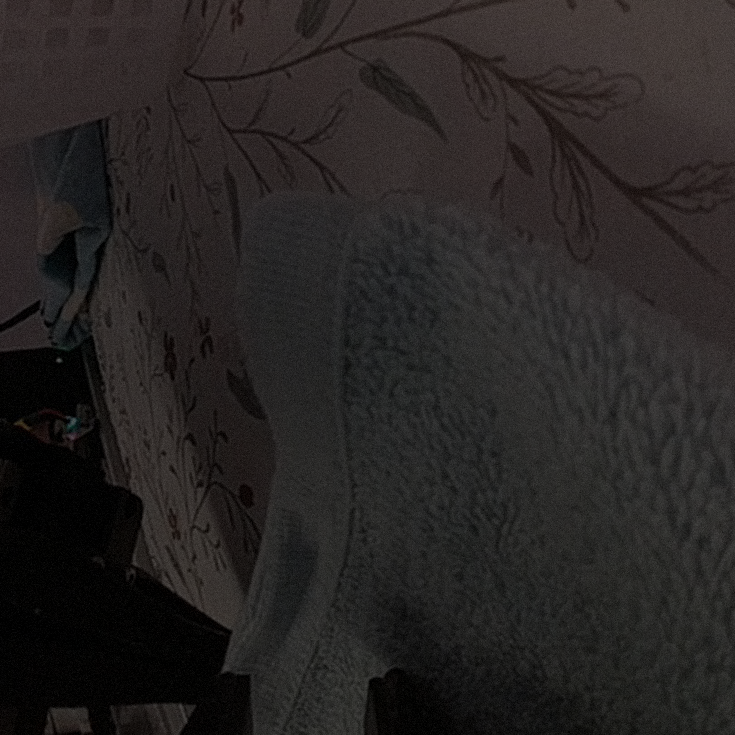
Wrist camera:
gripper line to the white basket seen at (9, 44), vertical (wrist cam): 11 cm up.
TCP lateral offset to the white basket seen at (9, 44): 9 cm left.
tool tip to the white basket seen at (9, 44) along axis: 12 cm.
